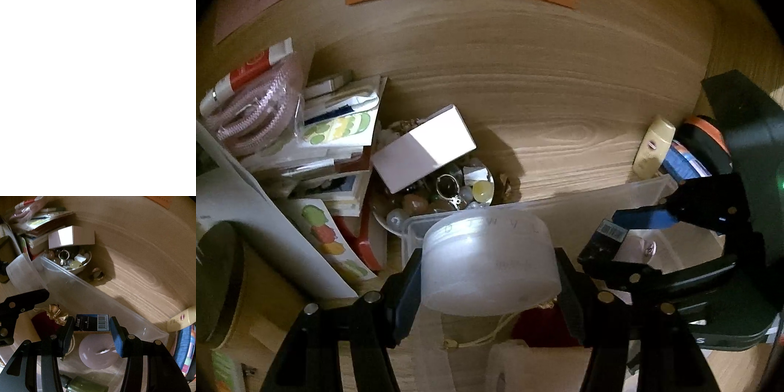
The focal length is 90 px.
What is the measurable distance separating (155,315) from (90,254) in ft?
0.711

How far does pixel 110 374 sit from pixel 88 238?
25.9 cm

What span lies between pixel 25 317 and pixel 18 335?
3.3 cm

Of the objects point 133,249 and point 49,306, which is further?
point 133,249

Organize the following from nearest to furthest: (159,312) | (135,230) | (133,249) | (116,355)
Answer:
(116,355) < (135,230) < (133,249) < (159,312)

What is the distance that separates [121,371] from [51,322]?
15.3 centimetres

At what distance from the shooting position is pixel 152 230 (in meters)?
0.109

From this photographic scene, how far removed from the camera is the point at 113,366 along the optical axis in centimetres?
12.9

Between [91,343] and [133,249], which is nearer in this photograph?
[91,343]

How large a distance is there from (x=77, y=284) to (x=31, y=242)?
0.422 feet

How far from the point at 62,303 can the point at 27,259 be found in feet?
0.382

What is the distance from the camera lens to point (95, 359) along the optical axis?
100 millimetres

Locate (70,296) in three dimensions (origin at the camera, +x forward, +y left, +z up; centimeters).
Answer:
(18.4, 5.5, -0.5)

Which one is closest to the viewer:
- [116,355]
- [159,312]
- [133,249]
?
[116,355]

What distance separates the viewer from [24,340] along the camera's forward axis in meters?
0.056

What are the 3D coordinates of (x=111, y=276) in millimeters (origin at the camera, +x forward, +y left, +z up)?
(230, -34, 44)

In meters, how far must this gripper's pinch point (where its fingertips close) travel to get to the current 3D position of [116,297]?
0.102

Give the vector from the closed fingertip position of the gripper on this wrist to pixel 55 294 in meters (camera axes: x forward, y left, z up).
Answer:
(0.053, 0.080, 0.040)

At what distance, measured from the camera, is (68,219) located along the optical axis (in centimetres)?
15.5

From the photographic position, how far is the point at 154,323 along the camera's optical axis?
0.192m

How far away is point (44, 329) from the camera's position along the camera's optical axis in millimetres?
118

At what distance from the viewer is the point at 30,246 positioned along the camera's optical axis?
5.23 inches

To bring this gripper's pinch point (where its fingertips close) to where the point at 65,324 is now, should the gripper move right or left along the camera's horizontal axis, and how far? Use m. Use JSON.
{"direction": "left", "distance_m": 0.027}

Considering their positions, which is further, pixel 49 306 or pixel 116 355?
pixel 49 306

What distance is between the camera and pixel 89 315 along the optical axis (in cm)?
12.4

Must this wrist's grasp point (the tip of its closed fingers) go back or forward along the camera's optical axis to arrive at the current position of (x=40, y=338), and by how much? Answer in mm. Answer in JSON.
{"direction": "back", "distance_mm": 22}

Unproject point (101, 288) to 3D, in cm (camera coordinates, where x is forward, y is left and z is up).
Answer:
(21.5, -0.9, 1.2)
